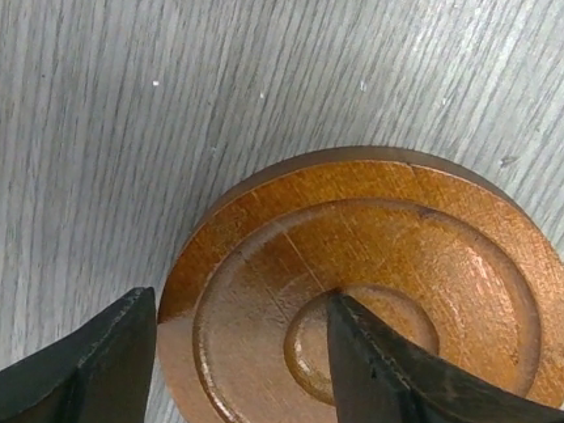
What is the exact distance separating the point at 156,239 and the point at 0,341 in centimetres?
6.5

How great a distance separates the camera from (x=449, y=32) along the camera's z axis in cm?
12.8

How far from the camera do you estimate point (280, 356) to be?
6.06 inches

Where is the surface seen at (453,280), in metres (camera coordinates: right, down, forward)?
(0.042, 0.017, 0.141)

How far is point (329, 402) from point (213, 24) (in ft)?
0.346

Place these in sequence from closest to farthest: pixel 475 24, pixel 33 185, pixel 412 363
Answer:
1. pixel 412 363
2. pixel 475 24
3. pixel 33 185

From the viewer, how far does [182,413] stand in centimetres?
16.1

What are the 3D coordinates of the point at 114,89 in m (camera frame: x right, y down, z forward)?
(-0.041, -0.030, 0.137)

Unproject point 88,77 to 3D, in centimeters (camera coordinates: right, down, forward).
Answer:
(-4.7, -3.3, 13.7)

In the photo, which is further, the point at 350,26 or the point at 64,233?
the point at 64,233

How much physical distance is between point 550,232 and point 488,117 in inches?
1.36

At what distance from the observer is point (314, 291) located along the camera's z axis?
14.5 centimetres

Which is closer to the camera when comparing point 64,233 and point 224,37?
point 224,37

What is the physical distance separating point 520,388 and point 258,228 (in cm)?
8.1

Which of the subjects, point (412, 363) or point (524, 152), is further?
point (524, 152)

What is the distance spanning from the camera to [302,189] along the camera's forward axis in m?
0.133

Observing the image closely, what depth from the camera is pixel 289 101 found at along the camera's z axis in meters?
0.136

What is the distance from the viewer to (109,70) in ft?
0.445

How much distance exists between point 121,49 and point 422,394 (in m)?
0.102

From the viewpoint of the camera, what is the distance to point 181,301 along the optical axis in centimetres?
14.7

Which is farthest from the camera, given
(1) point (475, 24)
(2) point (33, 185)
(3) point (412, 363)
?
(2) point (33, 185)

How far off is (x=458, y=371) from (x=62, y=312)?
117mm

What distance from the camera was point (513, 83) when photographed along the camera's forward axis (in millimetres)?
131
